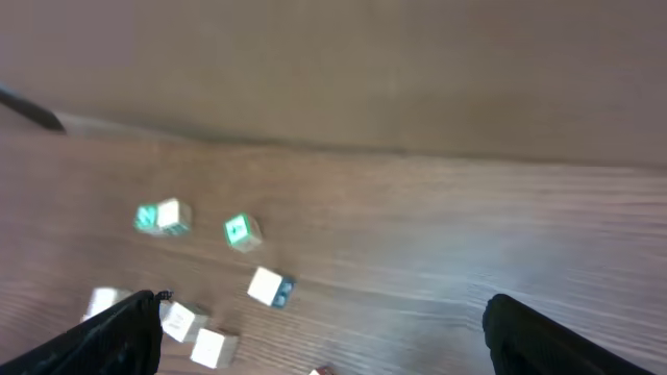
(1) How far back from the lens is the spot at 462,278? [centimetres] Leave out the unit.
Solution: 31.8
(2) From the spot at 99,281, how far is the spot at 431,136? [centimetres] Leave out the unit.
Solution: 47.8
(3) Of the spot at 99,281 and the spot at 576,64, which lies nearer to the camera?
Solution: spot at 576,64
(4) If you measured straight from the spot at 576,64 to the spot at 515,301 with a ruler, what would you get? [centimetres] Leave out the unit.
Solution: 21.1
